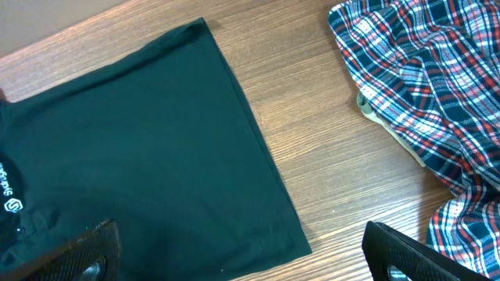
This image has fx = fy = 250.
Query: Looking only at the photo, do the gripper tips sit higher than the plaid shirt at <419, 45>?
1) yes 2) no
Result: 2
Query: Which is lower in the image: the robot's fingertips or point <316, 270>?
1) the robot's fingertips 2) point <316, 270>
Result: 2
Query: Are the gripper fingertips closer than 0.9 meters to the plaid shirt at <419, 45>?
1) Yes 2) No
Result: 1
